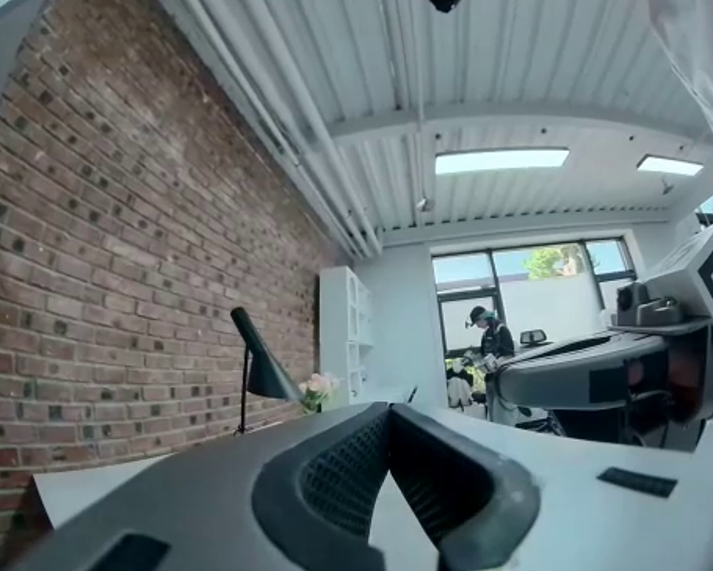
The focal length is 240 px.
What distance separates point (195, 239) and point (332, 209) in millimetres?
1748

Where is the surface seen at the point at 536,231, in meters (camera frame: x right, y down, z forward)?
(2.771, -0.854, 3.008)

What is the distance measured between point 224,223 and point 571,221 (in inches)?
174.01

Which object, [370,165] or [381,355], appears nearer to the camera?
[370,165]

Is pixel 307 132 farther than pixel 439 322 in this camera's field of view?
No

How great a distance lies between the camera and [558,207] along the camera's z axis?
2789 mm

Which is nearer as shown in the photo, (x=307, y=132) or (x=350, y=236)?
(x=307, y=132)

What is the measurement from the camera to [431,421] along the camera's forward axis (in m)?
0.082

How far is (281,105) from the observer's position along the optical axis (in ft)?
4.047

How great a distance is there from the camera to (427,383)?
279.6 cm

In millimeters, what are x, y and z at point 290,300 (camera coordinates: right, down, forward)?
(-500, 112, 1783)

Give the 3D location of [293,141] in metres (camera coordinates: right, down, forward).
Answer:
(-0.513, -1.122, 1.692)

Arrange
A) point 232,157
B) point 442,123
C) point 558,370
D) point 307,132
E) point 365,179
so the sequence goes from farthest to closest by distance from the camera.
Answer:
1. point 365,179
2. point 307,132
3. point 442,123
4. point 232,157
5. point 558,370

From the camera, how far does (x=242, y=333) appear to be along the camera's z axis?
645 millimetres

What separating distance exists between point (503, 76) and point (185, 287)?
8.078 ft

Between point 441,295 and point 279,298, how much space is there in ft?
8.402

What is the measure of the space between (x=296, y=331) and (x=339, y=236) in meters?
1.582

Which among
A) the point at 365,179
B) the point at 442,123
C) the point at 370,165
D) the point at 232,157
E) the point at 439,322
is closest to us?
the point at 232,157

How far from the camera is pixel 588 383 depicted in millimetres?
87

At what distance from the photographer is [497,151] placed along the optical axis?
1557mm

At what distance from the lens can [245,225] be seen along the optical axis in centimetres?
134.8

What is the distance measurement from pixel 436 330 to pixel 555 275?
7.355ft

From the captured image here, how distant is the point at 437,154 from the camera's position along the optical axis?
1.684 metres
